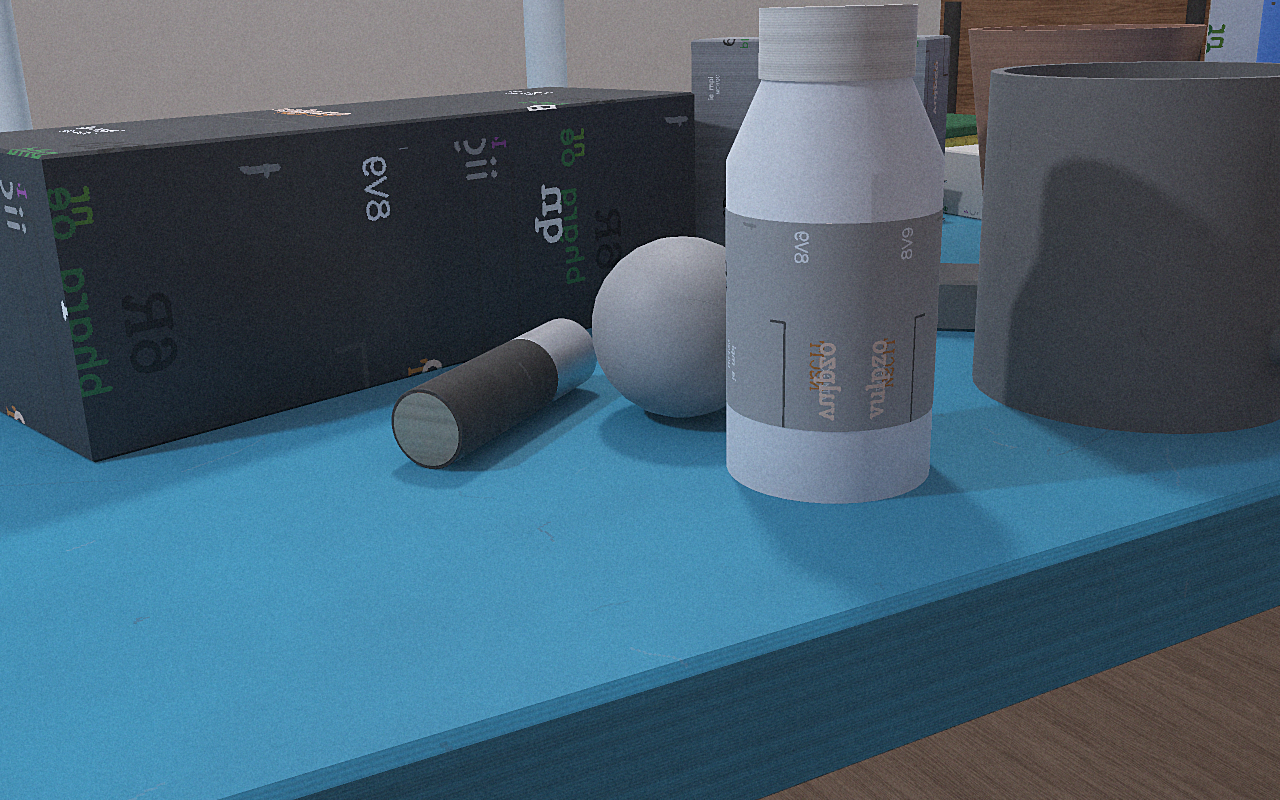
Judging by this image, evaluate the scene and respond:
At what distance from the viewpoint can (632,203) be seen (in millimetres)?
381

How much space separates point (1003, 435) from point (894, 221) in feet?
0.244

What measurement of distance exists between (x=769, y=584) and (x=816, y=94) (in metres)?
0.090

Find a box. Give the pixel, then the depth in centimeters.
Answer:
(312, 249), 30.3 centimeters

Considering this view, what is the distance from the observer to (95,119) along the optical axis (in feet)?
11.347

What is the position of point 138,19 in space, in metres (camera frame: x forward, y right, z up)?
(3.442, -1.408, 1.069)

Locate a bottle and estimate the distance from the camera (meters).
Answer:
(833,260), 0.227 meters

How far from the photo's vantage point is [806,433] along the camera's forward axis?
0.239 metres

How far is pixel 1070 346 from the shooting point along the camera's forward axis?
0.279 meters

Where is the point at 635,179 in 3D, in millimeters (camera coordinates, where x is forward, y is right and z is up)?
(380, -1, 68)

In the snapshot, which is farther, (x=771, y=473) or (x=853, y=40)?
(x=771, y=473)

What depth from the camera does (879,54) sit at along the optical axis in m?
0.223

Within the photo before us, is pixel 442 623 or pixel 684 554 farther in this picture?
pixel 684 554

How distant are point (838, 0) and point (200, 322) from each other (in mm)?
4494

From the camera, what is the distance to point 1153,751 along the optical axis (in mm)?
1400

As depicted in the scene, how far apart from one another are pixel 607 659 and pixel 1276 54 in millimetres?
258

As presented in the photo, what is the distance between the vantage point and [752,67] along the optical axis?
1.305ft

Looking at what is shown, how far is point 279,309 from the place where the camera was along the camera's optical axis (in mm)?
299

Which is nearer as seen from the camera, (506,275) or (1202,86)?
(1202,86)
